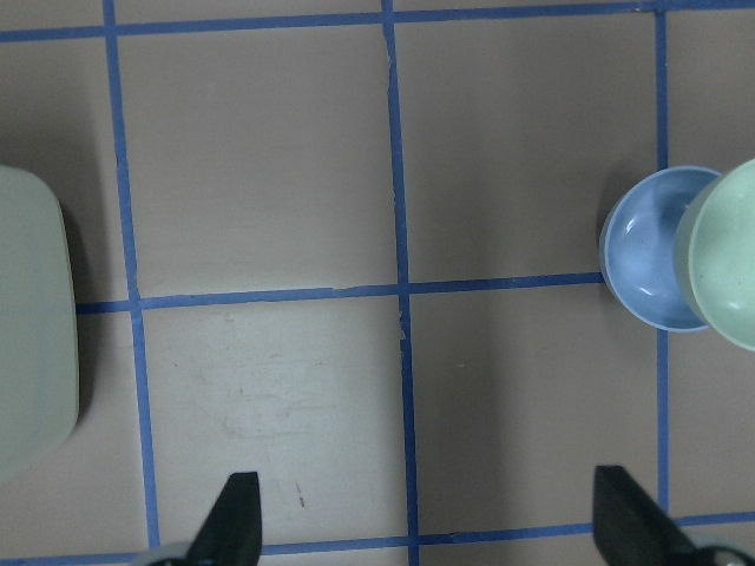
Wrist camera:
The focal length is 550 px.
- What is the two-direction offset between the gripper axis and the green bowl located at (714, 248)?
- 27 centimeters to the right / 5 centimeters up.
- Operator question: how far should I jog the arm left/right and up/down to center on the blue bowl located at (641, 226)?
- 22 centimeters to the right / 7 centimeters up.
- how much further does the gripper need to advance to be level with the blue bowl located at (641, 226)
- 34 centimeters.
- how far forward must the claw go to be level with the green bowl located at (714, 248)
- 32 centimeters.
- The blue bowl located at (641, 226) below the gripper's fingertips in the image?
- No.
